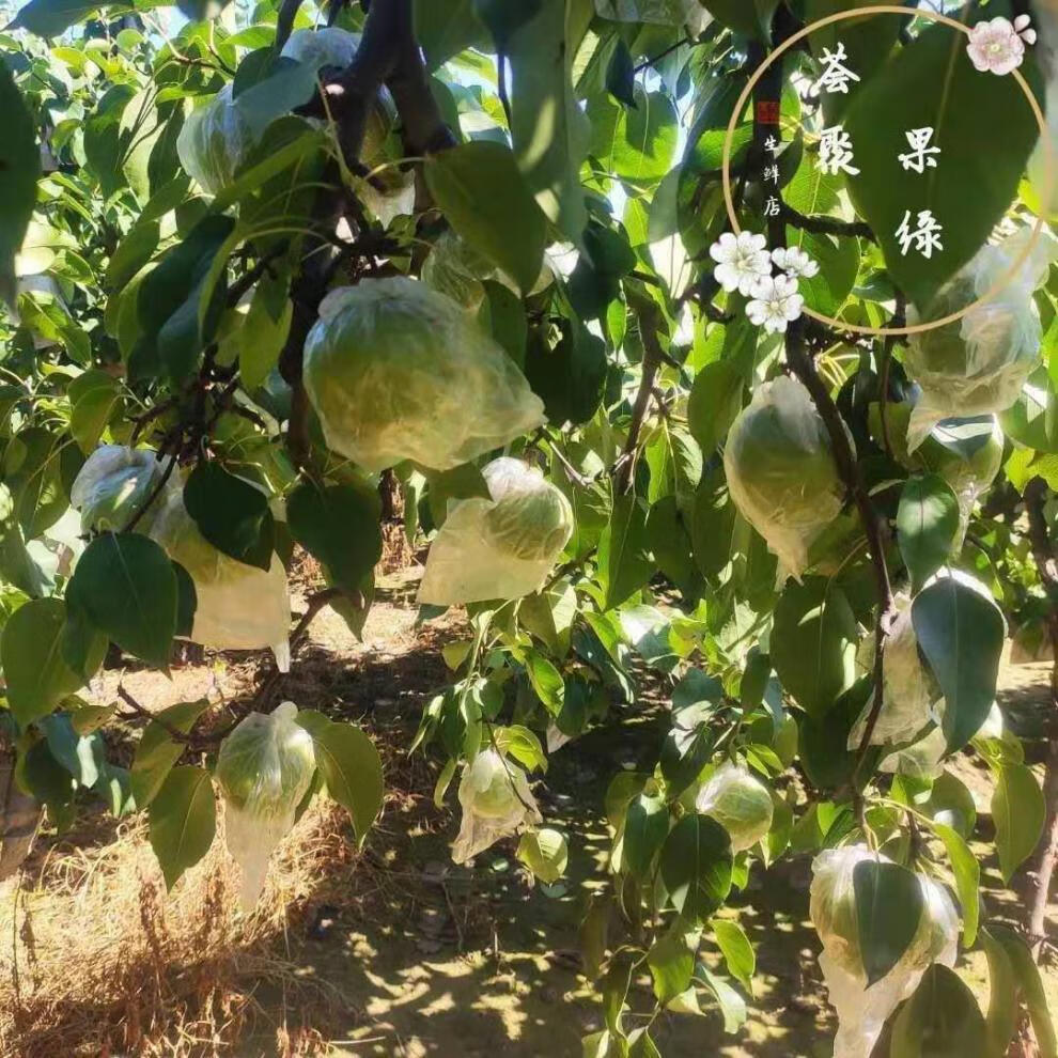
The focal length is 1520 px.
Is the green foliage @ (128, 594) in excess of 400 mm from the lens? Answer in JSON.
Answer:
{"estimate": true}
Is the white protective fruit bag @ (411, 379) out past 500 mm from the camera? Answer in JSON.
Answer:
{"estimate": true}
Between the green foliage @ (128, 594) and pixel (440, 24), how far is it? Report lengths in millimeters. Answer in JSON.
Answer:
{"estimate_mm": 381}
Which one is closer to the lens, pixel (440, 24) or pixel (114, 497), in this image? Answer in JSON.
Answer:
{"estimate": "pixel (440, 24)"}
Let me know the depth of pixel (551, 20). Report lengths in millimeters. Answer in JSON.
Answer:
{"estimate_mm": 667}
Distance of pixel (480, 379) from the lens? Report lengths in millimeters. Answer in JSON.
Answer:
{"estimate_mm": 877}
